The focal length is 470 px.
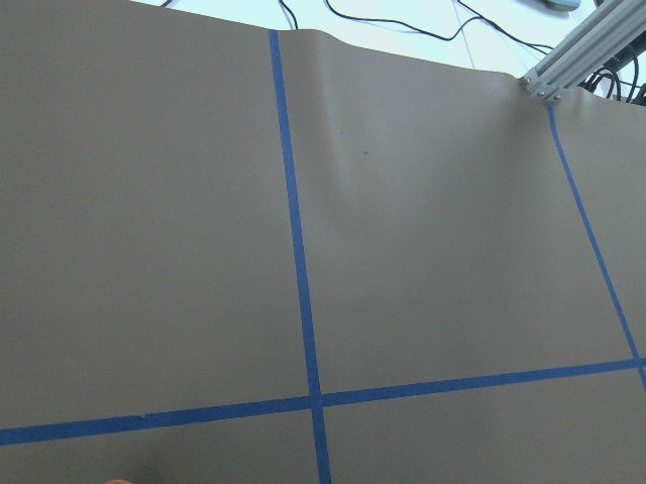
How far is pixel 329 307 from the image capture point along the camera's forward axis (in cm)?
42.0

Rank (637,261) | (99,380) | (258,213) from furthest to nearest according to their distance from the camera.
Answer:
(637,261), (258,213), (99,380)

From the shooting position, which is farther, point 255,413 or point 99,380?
point 255,413

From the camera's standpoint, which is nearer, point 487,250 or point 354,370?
point 354,370

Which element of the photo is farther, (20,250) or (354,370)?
(354,370)

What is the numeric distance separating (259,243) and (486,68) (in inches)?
24.30

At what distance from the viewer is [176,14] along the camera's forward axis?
1.576ft

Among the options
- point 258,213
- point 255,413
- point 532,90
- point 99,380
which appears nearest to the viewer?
point 99,380

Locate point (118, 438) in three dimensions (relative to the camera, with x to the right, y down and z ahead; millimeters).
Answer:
(-141, 134, 323)

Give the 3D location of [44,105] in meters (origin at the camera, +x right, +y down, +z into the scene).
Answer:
(-0.234, -0.117, 0.393)

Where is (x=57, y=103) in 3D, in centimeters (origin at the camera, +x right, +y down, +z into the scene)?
(-22.6, -12.0, 39.8)

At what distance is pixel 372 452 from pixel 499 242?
274mm

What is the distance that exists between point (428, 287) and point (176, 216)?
0.819 feet

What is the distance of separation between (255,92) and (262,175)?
3.85 inches

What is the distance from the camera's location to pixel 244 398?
364 millimetres

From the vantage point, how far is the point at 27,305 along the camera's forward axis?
333mm

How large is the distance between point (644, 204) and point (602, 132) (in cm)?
12.0

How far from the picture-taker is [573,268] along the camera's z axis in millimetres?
557

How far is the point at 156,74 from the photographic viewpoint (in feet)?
1.461

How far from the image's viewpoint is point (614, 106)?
0.729 m

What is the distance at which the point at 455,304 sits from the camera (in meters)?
0.472

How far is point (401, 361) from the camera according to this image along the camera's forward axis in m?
0.426

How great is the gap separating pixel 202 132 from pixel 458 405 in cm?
34.7
